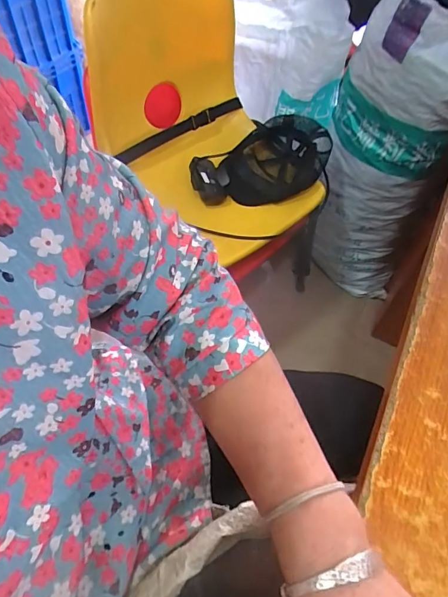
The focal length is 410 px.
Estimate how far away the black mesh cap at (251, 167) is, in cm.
80.2
